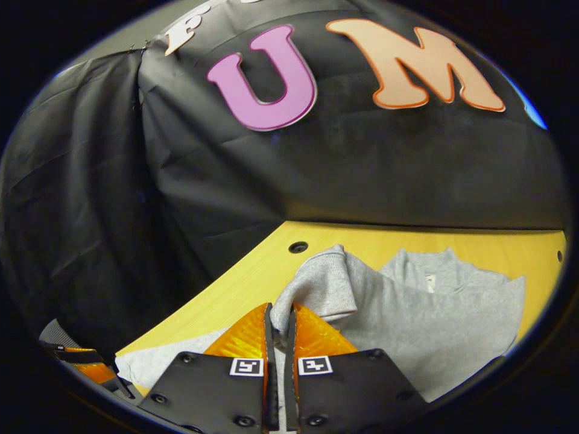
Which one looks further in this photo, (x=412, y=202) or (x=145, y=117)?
(x=145, y=117)

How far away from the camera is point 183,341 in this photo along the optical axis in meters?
0.257

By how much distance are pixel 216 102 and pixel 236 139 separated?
0.522 feet

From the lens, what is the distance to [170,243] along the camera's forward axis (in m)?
0.742

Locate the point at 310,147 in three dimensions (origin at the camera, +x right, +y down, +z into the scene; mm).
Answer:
(54, -196, 452)

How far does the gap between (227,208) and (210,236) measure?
188 millimetres

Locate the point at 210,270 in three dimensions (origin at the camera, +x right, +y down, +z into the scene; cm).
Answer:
(-37.9, 29.2, 85.1)

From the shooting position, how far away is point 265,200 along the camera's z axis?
623mm

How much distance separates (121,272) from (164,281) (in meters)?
0.210

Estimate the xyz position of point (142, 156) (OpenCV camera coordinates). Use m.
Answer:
(-0.627, -0.303, 0.617)

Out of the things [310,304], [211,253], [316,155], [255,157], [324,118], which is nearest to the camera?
[310,304]

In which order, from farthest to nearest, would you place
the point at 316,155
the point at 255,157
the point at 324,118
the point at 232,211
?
the point at 232,211 → the point at 255,157 → the point at 316,155 → the point at 324,118

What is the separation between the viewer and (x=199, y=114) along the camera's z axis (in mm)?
510

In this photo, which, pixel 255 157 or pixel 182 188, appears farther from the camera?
pixel 182 188

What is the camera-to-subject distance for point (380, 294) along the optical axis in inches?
9.98

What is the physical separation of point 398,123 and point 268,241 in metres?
0.527

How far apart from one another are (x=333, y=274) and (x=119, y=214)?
0.770m

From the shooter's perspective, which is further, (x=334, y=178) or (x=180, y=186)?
(x=180, y=186)

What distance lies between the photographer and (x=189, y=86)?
45.2cm

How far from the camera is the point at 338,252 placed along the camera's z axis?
192mm

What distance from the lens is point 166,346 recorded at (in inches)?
9.43

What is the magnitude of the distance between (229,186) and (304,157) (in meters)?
0.288

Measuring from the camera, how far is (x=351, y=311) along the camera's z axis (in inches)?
5.46
